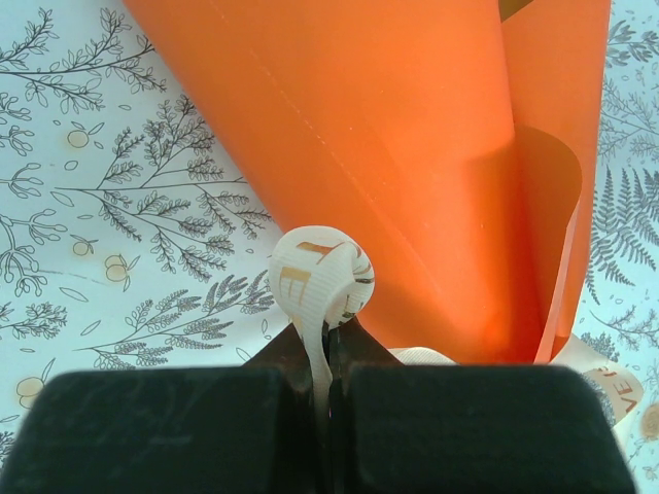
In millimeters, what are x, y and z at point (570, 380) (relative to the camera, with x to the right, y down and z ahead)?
(20, 11, 33)

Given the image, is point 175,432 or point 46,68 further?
point 46,68

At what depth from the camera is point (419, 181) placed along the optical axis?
16.8cm

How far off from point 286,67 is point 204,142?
0.263 feet

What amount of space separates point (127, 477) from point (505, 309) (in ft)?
0.631

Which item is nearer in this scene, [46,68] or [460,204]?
[460,204]

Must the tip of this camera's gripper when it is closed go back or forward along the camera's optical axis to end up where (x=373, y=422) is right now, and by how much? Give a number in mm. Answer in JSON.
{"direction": "back", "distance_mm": 117}

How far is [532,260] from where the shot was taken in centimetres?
19.7

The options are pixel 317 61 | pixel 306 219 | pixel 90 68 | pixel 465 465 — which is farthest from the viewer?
pixel 90 68

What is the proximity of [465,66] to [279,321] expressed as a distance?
16.0 cm

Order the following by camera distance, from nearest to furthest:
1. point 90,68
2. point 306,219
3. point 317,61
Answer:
point 317,61
point 306,219
point 90,68

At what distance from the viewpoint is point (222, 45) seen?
167mm

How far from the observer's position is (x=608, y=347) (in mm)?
321

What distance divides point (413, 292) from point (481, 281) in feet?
0.109

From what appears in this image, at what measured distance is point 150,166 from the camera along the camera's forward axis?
0.694 feet

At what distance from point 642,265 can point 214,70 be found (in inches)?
14.34

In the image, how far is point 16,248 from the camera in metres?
0.191

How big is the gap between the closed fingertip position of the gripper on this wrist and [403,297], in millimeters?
48

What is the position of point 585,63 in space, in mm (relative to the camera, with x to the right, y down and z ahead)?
(111, -79, 171)

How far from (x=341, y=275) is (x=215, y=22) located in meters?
0.129

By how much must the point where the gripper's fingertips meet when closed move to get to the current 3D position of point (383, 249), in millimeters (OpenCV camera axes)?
(24, -18, 26)

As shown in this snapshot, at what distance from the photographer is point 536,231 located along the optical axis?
0.192m

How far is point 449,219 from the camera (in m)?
0.175

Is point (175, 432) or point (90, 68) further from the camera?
point (90, 68)

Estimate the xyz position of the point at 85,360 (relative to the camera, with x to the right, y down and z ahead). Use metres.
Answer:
(-0.120, 0.057, 0.201)

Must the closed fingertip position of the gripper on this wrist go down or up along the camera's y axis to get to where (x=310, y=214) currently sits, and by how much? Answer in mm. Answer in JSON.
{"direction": "up", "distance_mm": 34}

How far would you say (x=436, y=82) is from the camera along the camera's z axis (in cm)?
16.1
